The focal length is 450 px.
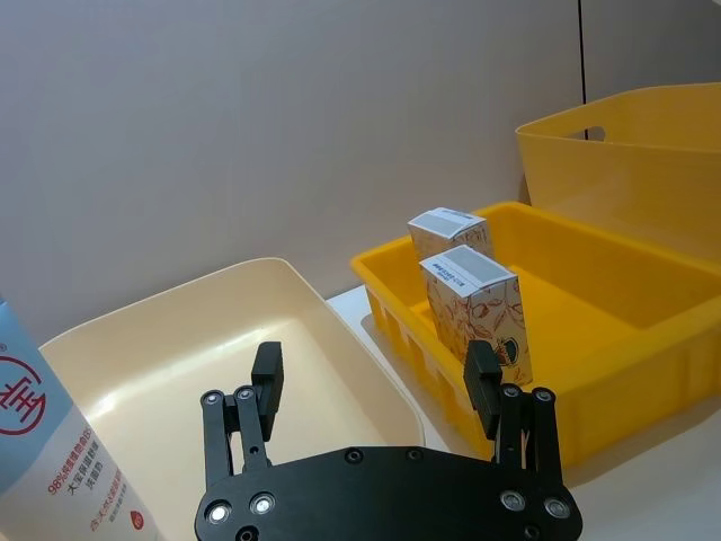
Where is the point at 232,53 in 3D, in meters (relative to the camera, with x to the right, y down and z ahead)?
(-0.116, -0.201, 0.404)

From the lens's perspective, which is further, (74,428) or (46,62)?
(46,62)

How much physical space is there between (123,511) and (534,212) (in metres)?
0.381

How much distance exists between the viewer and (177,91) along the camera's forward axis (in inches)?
15.66

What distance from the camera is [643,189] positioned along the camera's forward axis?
36.8 cm

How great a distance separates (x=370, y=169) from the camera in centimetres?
48.9

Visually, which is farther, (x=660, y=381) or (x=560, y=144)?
(x=560, y=144)

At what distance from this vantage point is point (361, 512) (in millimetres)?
114

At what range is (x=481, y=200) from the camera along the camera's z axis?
21.92 inches

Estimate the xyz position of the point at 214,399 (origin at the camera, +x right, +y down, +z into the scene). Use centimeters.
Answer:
(-5.2, 4.6, 15.9)

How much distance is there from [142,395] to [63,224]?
0.174 metres

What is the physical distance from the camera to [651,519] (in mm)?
217

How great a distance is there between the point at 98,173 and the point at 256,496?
376 millimetres

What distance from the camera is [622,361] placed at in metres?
0.215

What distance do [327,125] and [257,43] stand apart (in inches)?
3.91

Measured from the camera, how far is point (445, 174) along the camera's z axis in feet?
1.726

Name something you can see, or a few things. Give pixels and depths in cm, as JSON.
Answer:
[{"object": "red logo", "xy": [19, 397], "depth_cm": 20.0}]

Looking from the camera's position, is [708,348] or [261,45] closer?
[708,348]
